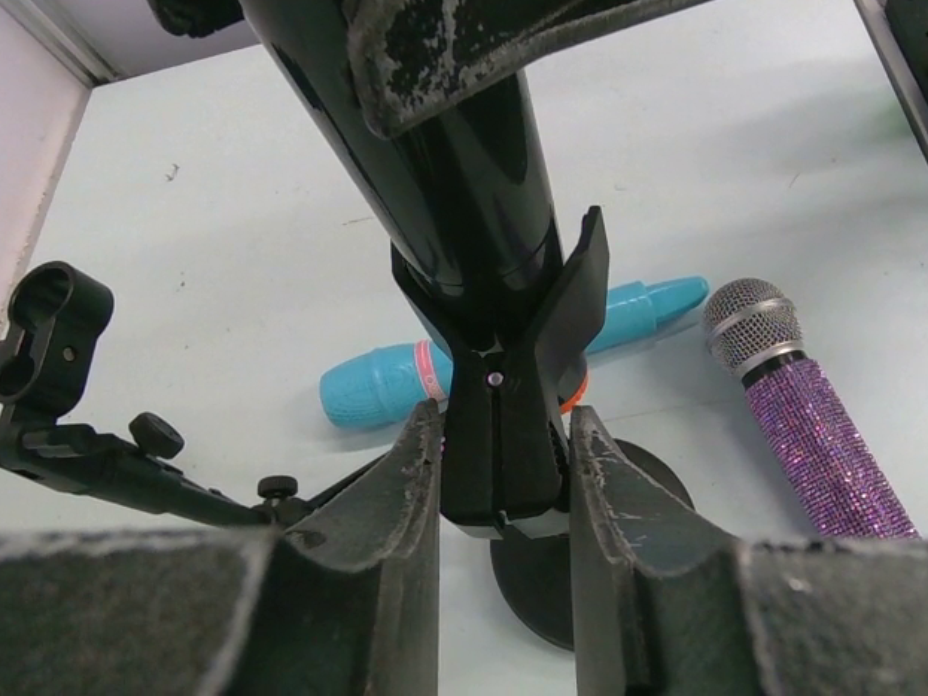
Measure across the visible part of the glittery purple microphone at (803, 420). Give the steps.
Physical span ≈ 3.9 cm
Opposite edges: (767, 440), (839, 401)
Span in the image = sqrt((839 - 767)^2 + (440 - 401)^2) = 82 px
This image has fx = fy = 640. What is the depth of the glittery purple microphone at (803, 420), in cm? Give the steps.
Distance = focal length * physical span / span in the image = 640 * 3.9 / 82 = 30.4 cm
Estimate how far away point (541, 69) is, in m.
0.513
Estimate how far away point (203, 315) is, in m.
0.479
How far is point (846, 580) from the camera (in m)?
0.032
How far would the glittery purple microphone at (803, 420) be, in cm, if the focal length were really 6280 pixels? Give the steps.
Distance = focal length * physical span / span in the image = 6280 * 3.9 / 82 = 298.7 cm
